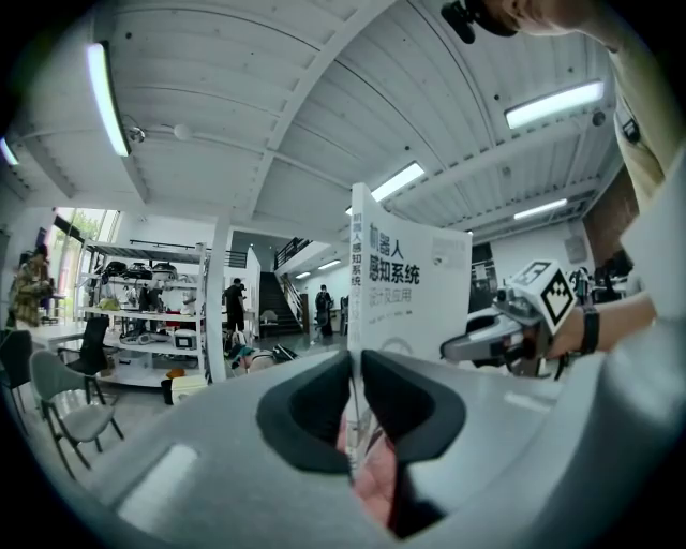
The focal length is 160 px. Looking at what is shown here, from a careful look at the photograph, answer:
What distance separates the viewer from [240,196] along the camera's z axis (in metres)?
2.17

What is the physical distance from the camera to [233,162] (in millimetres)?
1523

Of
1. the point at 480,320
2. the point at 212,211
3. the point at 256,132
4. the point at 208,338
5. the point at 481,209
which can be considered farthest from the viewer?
the point at 481,209

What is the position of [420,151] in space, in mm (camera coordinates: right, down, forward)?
(875, -1479, 1617)

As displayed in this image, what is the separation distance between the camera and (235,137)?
121.0cm

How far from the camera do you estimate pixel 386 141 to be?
149.5 centimetres

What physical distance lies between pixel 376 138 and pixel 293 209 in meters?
1.88

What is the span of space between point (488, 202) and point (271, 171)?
385.7 cm

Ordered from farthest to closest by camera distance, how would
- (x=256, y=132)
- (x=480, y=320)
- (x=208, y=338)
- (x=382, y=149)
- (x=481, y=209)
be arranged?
1. (x=481, y=209)
2. (x=208, y=338)
3. (x=382, y=149)
4. (x=256, y=132)
5. (x=480, y=320)

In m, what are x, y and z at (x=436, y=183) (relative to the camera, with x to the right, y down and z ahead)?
(1.262, -1.276, 1.998)

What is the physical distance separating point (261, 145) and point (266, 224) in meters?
1.62

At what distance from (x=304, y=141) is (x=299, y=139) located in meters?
0.06

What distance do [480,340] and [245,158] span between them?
8.002 ft

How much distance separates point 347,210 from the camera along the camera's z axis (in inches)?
86.73

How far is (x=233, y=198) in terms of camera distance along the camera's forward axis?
218.3 cm

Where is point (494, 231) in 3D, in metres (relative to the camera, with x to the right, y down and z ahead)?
(3.711, -1.052, 3.239)

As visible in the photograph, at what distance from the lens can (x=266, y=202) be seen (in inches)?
96.06

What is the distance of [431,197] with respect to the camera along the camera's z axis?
8.297ft

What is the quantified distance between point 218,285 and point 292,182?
6.470 ft

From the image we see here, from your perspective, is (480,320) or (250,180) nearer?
(480,320)

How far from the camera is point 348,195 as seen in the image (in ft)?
8.26

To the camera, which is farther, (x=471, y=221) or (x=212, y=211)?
(x=471, y=221)

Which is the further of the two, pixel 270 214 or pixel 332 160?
pixel 270 214
